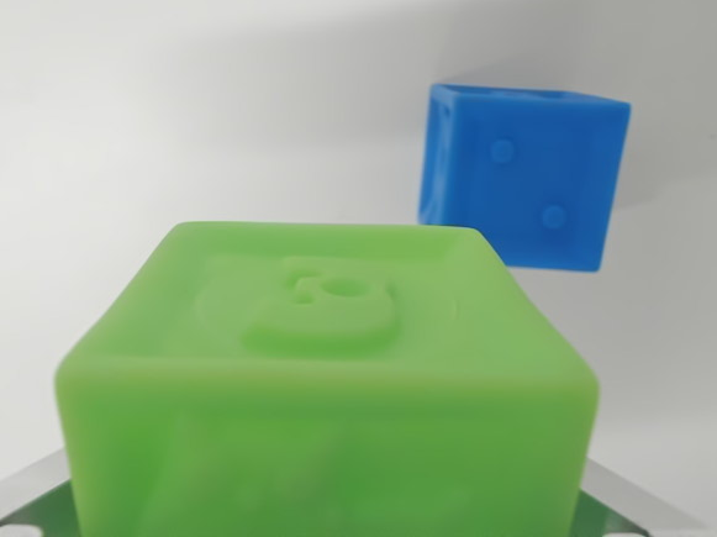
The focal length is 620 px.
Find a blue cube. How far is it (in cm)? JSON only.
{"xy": [521, 163], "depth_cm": 19.4}
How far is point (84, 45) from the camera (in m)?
0.23
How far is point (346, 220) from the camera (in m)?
0.25
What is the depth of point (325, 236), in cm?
10.2
